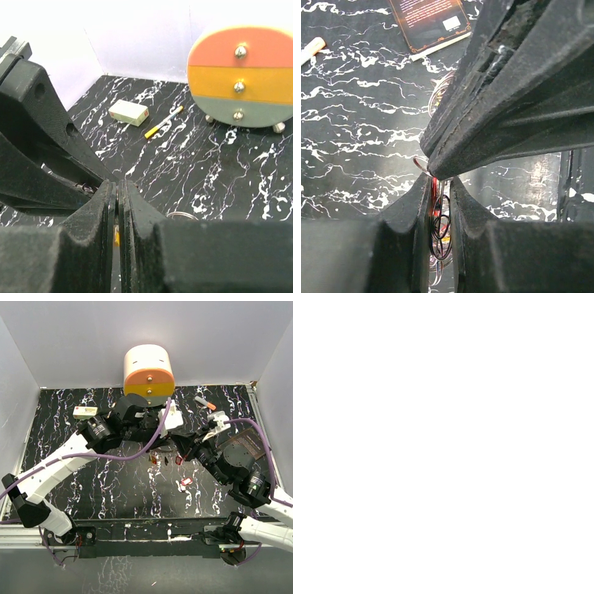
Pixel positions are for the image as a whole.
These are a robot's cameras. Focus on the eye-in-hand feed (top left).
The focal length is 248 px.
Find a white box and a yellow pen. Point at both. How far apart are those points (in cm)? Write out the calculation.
White box: pixel (129, 112), depth ≈ 71.6 cm
Yellow pen: pixel (164, 121), depth ≈ 68.9 cm
Offset across the image ≈ 10.2 cm
Depth offset = 71.6 − 68.9 = 2.7 cm
Total distance = √(offset across the image² + depth offset²) = √(10.2² + 2.7²) = 10.6 cm
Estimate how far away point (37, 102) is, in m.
0.12
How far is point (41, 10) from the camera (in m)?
0.76
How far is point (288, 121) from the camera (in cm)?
55.9
